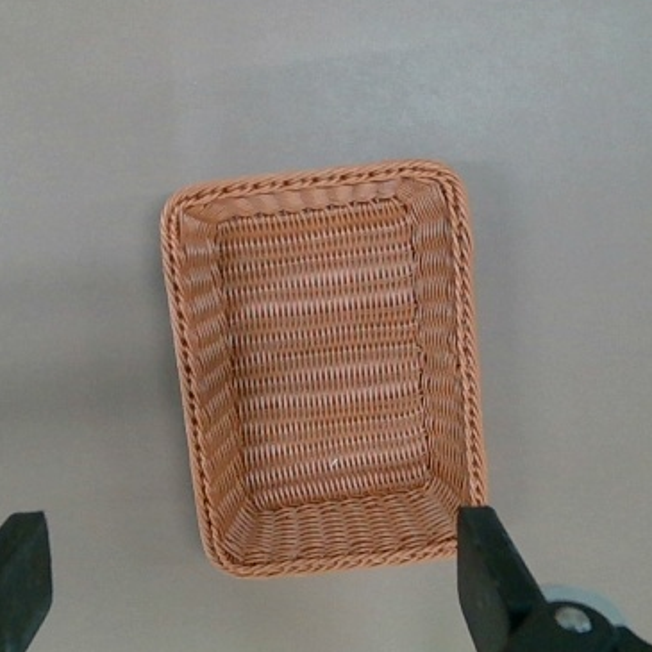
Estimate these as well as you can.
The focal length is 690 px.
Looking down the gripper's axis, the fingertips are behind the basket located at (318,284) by 0.448m.
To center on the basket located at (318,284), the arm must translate right.
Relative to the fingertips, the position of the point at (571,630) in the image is lower.
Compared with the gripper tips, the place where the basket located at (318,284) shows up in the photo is higher.
